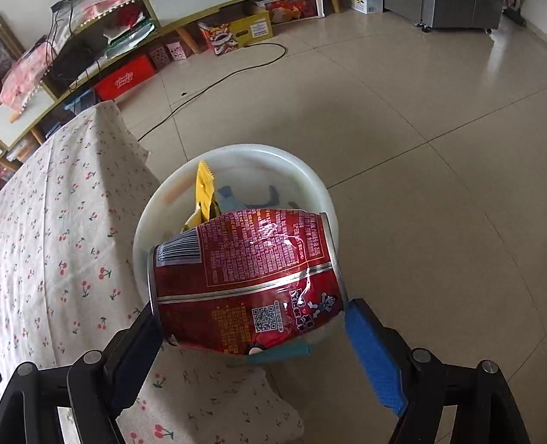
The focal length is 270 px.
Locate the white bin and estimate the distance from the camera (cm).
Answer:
(256,153), 25.2 cm

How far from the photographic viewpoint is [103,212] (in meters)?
0.245

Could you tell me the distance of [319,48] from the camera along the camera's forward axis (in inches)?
34.23

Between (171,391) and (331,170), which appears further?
(331,170)

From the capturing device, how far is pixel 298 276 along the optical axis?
10.3 centimetres

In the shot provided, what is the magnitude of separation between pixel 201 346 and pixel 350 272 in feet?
1.433

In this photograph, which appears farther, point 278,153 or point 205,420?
point 278,153

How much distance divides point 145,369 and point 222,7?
4.103 feet

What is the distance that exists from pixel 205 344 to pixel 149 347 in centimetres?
2.2

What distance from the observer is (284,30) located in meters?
0.989

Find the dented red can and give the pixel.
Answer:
(247, 274)

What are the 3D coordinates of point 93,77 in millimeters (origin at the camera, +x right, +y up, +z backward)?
(-772, 651, -839)

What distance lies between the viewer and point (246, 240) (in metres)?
0.109

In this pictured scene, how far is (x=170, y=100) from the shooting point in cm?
85.7

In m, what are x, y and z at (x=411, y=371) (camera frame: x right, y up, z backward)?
(0.043, -0.045, -0.064)

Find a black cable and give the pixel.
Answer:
(213, 85)

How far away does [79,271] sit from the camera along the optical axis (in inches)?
8.45

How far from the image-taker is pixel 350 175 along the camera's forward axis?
0.589 meters

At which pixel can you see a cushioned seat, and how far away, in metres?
[204, 412], 0.177 metres

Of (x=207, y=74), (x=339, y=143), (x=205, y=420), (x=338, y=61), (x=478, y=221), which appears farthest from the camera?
(x=207, y=74)

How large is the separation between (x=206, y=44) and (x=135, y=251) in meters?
1.141
